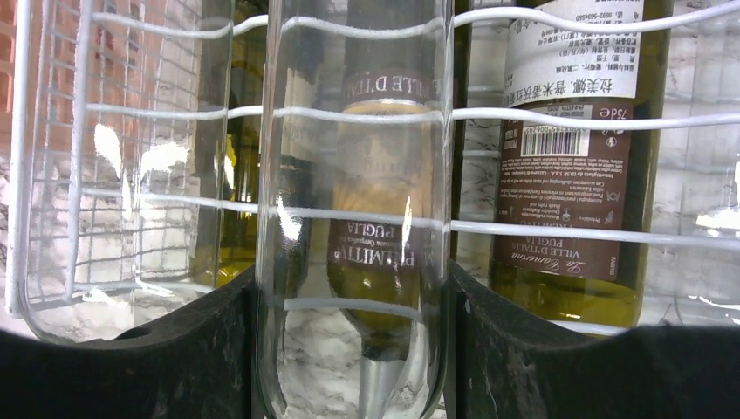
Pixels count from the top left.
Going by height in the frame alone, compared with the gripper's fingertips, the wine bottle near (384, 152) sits higher.
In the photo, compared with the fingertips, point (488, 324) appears lower.
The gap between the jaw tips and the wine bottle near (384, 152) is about 2 in.
